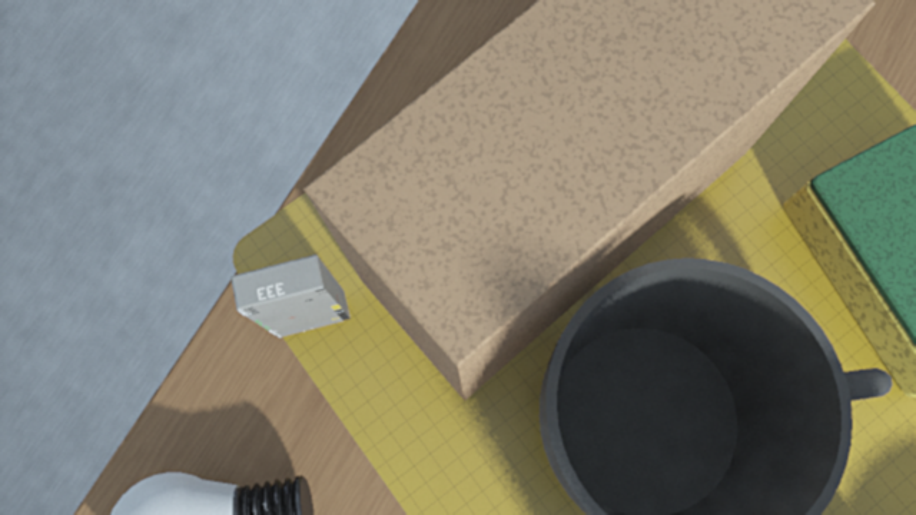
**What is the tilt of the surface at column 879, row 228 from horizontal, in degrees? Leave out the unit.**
0

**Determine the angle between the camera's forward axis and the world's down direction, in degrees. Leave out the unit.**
14

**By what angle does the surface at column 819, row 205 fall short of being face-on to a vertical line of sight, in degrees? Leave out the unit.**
89

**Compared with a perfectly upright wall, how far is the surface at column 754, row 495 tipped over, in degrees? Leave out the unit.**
4

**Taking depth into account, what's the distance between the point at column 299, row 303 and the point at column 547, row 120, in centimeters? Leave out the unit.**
12.4

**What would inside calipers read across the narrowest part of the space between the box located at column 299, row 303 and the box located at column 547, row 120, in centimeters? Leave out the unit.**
0.9

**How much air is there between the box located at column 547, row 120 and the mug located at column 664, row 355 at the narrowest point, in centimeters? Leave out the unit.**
0.7

